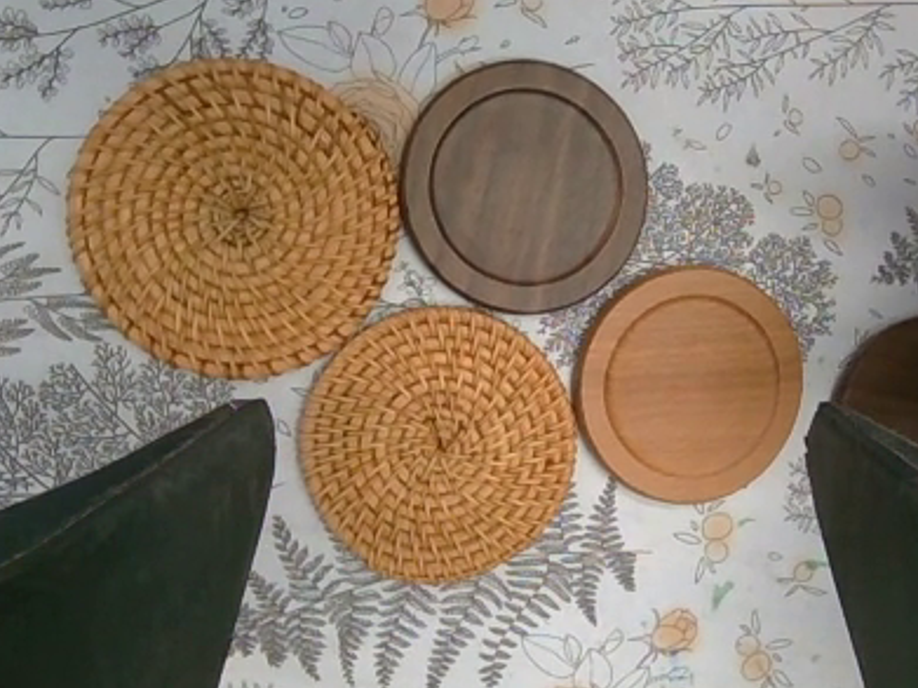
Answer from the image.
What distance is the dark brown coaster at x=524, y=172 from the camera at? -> Approx. 32.8 centimetres
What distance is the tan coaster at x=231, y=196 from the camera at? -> Approx. 30.8 centimetres
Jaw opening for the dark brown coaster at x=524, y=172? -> Approx. 8.7 centimetres
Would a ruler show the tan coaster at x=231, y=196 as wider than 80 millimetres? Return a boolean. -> True
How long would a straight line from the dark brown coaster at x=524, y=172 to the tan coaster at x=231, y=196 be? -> Approx. 10.1 centimetres
